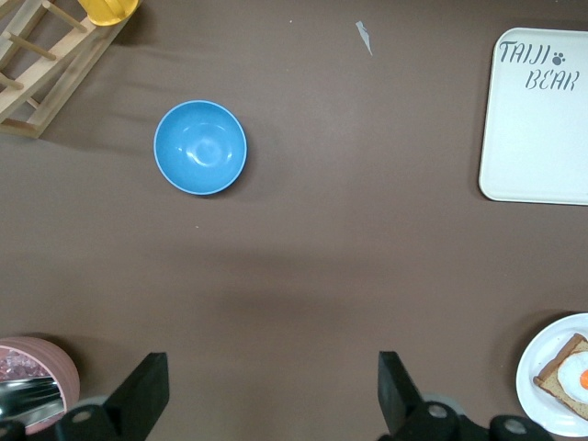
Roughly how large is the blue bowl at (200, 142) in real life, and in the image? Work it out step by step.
True size ≈ 13.6 cm
Edge pixels: (200, 100), (200, 194)
Size in pixels = 194 − 100 = 94 px
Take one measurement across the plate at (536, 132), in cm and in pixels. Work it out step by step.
True size ≈ 26.1 cm
Edge pixels: (532, 201), (541, 30)
Size in pixels = √((541 − 532)² + (201 − 30)²) = 171 px
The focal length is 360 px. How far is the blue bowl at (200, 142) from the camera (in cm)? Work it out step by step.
Distance from the camera = focal length × true size ÷ size in pixels = 360 × 13.6 ÷ 94 = 52.1 cm
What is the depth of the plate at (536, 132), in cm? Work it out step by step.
Distance from the camera = focal length × true size ÷ size in pixels = 360 × 26.1 ÷ 171 = 54.9 cm
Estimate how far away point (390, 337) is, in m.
0.606
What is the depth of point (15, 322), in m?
0.596
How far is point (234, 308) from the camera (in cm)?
59.6
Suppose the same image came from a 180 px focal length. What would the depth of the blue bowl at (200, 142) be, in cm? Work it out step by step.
Distance from the camera = focal length × true size ÷ size in pixels = 180 × 13.6 ÷ 94 = 26.0 cm
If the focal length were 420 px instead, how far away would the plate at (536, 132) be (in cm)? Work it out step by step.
Distance from the camera = focal length × true size ÷ size in pixels = 420 × 26.1 ÷ 171 = 64.1 cm
